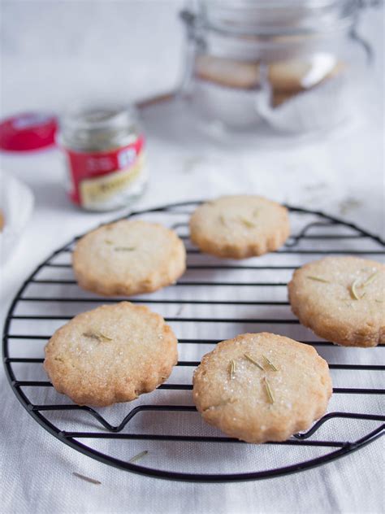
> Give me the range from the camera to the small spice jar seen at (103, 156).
Estimated at 53.8 centimetres.
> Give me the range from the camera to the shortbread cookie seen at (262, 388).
Estimated at 38.3 centimetres.
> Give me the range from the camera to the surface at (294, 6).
Estimated at 57.2 centimetres.
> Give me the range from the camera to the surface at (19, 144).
Estimated at 64.0 centimetres.
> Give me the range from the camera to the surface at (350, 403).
Estimated at 41.0 centimetres.
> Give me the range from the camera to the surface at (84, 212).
Estimated at 56.9 centimetres.
